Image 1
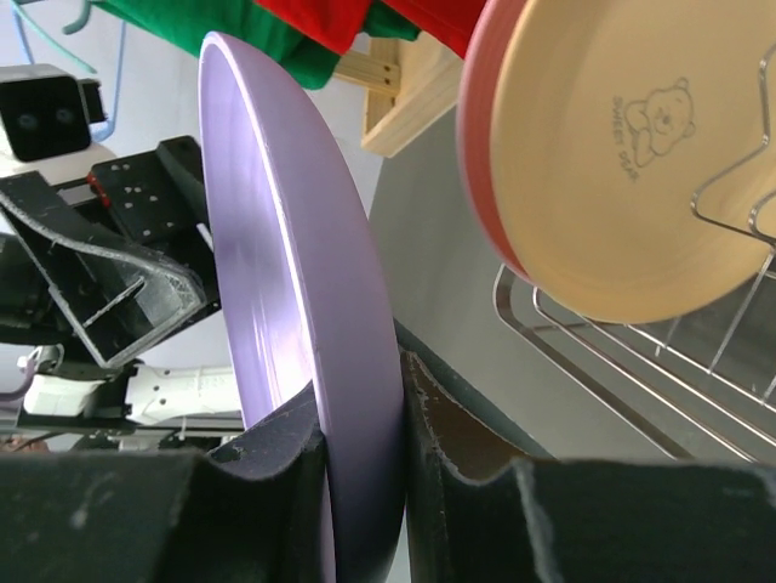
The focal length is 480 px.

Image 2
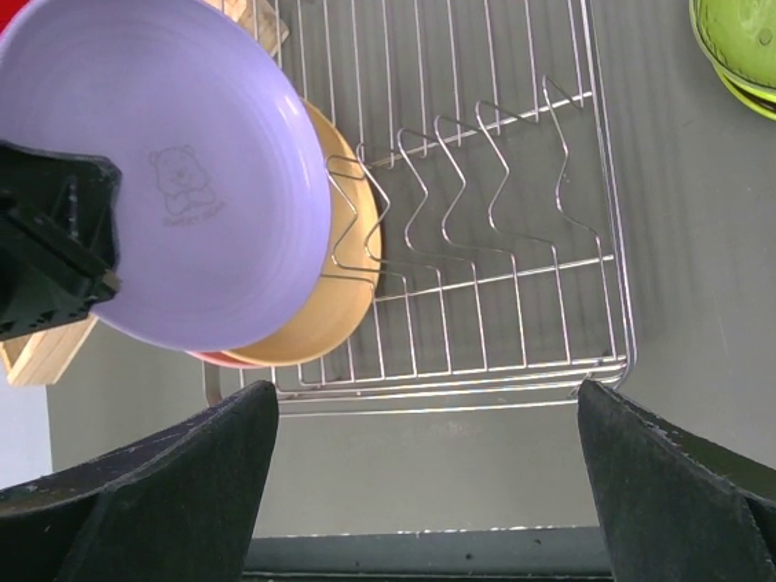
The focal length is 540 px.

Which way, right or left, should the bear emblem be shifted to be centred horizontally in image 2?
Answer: right
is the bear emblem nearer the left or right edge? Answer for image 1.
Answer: right
